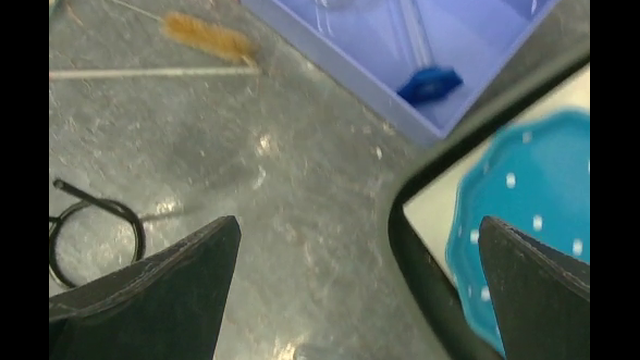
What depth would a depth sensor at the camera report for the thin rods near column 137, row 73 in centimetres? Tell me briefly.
Around 38.2cm.
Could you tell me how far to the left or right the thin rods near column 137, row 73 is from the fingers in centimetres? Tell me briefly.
For the thin rods near column 137, row 73: 20.1cm left.
